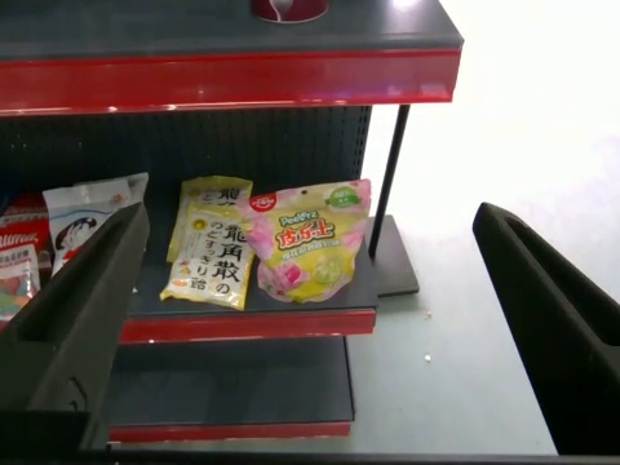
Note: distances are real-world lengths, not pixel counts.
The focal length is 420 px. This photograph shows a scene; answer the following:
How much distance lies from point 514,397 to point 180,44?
119.1cm

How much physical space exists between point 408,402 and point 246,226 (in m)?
0.783

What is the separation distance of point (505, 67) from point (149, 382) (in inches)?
78.23

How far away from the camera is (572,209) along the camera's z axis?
1586 millimetres

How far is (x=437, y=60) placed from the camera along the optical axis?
1.100 feet

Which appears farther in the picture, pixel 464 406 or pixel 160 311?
pixel 464 406

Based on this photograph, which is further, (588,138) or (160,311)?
(588,138)

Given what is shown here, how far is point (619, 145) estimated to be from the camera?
1789 millimetres

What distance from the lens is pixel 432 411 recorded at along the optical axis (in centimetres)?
110.6

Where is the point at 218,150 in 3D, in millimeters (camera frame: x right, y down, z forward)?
(-175, -155, 793)

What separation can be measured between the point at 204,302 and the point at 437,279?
89.7 cm

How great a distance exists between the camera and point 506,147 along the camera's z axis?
1.742 meters

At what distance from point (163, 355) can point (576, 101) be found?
1963 mm

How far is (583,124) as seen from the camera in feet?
6.045

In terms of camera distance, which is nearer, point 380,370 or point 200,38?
point 200,38

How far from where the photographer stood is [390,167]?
109.4 centimetres

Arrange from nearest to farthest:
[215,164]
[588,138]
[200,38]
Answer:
[200,38]
[215,164]
[588,138]

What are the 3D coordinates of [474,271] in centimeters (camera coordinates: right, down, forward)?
(51.5, 12.6, 138.4)

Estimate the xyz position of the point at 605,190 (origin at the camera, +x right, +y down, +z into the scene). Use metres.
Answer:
(1.081, -0.155, 1.648)

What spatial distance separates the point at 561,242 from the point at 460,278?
0.412m

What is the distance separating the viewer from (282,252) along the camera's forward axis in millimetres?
591

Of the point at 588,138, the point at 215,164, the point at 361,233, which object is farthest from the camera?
the point at 588,138

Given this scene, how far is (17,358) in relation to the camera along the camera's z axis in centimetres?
6.8
